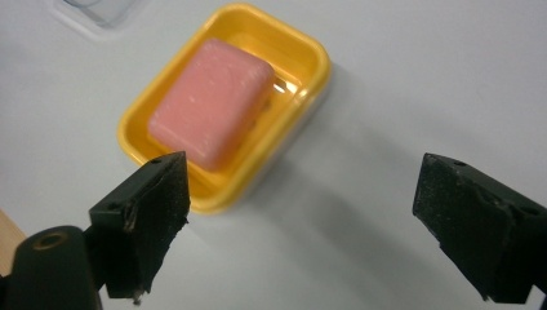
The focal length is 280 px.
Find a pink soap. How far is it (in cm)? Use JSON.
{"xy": [204, 116], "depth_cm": 16.5}
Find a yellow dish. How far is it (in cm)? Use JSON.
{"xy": [240, 25], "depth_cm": 20.0}
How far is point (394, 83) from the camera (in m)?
0.202
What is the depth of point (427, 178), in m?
0.089
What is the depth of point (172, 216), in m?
0.084
